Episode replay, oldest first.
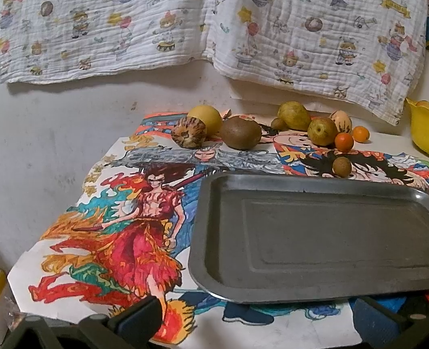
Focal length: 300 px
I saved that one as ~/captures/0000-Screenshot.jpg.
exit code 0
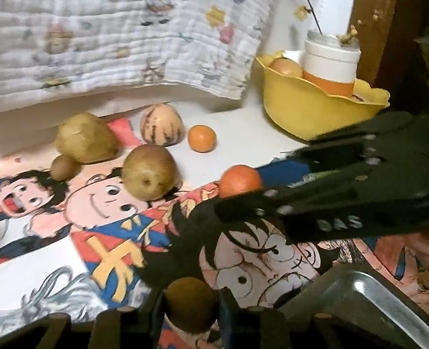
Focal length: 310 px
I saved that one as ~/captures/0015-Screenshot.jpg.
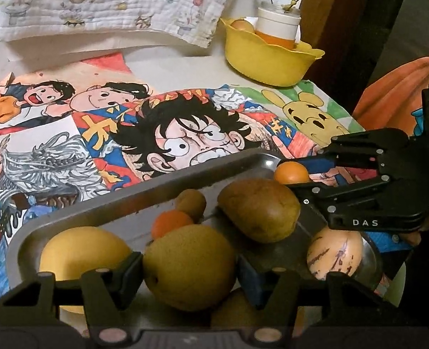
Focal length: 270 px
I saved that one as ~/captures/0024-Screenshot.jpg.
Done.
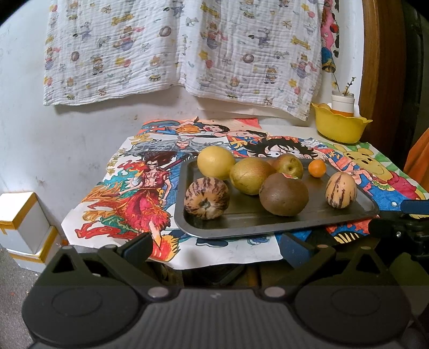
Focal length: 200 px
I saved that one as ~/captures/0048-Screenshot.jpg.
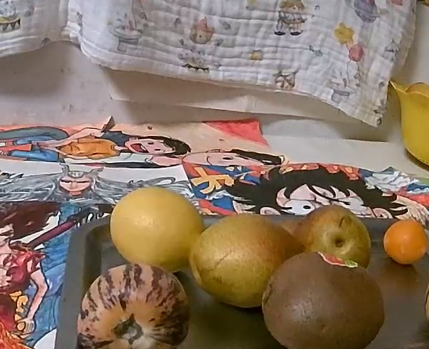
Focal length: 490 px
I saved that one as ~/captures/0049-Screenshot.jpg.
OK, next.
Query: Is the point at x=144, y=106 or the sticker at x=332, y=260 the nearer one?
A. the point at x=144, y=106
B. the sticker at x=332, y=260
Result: B.
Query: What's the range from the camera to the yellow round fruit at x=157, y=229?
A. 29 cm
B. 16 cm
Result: A.
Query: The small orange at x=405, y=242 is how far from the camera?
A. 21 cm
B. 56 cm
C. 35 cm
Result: C.
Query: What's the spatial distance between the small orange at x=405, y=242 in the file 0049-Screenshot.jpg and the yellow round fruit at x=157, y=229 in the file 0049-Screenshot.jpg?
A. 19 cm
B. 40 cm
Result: A.
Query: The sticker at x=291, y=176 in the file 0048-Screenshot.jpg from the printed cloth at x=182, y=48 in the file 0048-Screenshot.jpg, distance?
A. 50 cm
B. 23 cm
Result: A.
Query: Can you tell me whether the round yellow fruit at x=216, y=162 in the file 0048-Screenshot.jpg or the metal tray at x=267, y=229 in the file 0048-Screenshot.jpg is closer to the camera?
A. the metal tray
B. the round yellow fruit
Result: A.
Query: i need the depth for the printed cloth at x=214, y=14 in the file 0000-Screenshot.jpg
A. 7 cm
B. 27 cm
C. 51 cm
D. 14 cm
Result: C.
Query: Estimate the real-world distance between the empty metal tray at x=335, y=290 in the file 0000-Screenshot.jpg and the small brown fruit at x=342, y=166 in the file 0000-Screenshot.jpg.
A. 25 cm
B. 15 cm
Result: A.
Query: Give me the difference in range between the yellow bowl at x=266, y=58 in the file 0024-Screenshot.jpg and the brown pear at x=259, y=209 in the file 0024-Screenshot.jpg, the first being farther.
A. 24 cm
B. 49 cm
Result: A.
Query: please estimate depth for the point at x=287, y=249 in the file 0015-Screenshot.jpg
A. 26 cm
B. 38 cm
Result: A.
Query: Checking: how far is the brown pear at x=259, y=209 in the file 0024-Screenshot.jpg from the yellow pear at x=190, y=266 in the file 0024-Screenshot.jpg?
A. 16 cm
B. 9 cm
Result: B.
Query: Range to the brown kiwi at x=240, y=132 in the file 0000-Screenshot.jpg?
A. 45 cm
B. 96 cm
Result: A.
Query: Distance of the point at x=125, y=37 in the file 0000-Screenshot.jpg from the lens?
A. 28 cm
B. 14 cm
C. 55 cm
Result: C.
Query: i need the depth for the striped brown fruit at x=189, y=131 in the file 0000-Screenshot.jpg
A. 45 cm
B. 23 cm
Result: A.
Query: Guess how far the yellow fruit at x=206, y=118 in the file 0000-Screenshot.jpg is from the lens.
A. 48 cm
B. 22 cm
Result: A.
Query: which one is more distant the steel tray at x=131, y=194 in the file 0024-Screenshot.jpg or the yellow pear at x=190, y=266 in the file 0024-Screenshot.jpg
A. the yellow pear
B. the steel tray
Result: B.
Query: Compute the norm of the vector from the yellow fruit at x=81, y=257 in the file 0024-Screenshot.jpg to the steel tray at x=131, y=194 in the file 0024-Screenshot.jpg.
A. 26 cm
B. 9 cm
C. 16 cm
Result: B.
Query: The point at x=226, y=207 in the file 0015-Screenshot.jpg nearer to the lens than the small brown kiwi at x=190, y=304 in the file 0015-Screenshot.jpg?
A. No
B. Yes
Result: A.
